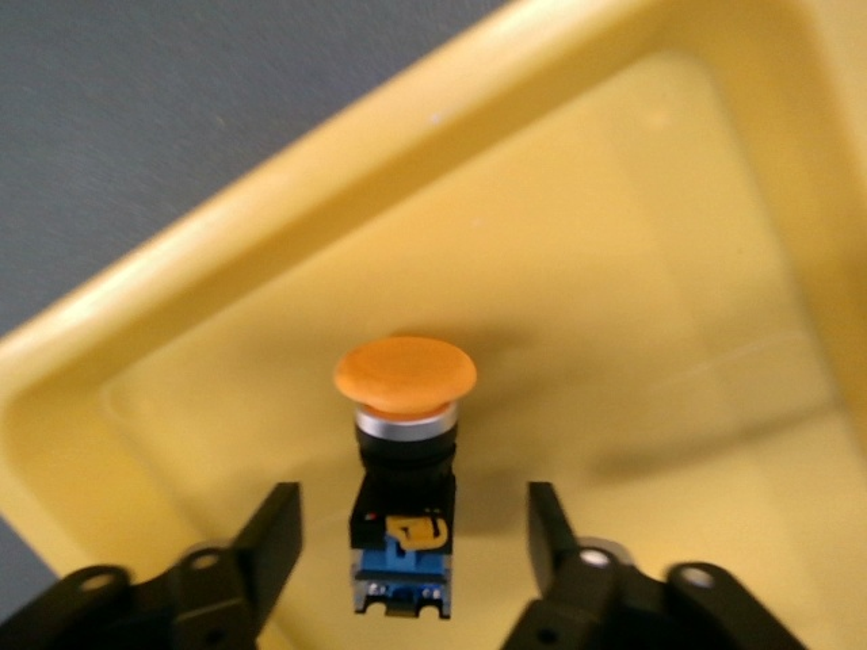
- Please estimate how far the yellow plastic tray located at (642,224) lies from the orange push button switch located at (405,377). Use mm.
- 80 mm
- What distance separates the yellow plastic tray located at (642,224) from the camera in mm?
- 148 mm
